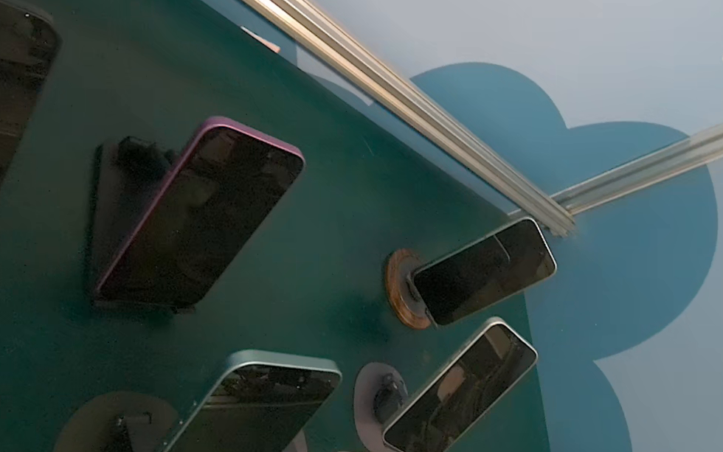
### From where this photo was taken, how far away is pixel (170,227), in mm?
308 mm, roughly.

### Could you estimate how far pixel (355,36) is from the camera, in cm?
51.0 cm.

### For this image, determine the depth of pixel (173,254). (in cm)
Looks like 32.7 cm.

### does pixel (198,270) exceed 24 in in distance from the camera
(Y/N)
N.

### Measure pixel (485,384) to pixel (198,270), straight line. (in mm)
I get 255 mm.

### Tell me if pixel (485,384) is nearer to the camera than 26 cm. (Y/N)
N.

